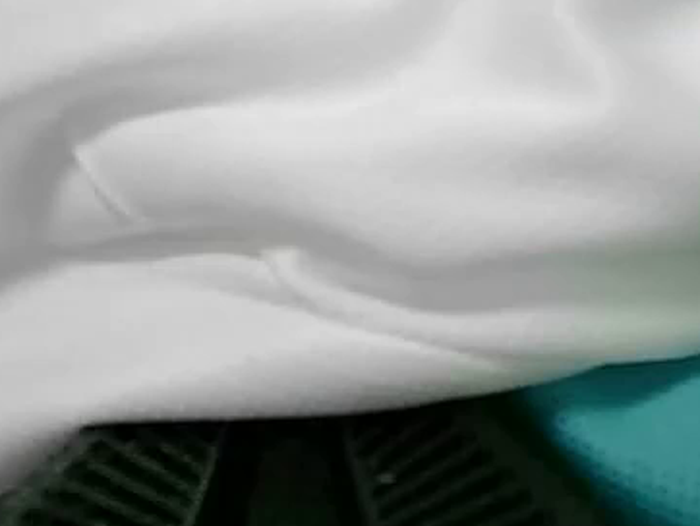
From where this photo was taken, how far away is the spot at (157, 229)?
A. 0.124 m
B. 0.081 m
A
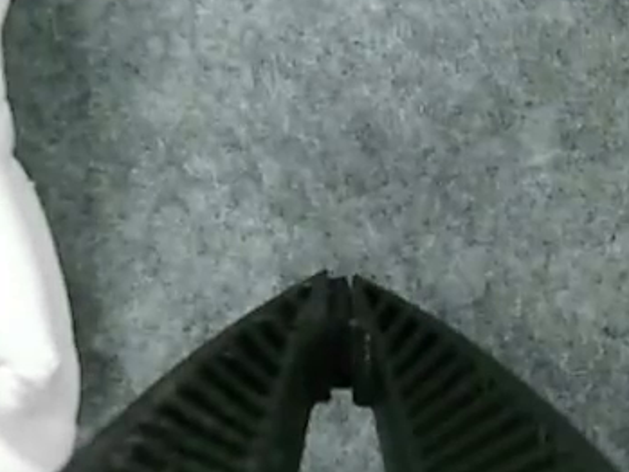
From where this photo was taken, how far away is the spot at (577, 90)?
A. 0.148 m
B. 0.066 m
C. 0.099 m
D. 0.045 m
A
